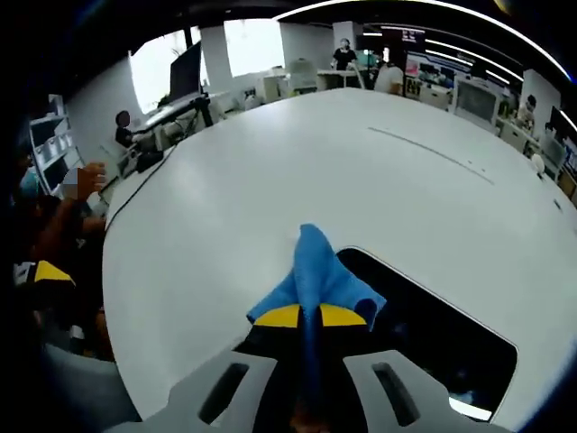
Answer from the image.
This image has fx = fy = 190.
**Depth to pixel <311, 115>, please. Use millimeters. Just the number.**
454

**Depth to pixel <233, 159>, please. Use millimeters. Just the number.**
314

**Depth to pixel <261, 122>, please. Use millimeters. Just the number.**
460

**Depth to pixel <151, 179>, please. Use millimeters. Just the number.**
331

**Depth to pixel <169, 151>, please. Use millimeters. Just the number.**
447

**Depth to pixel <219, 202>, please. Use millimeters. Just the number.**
231

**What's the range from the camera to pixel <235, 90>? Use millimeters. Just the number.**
3731

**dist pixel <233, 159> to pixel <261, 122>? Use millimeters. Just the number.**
215

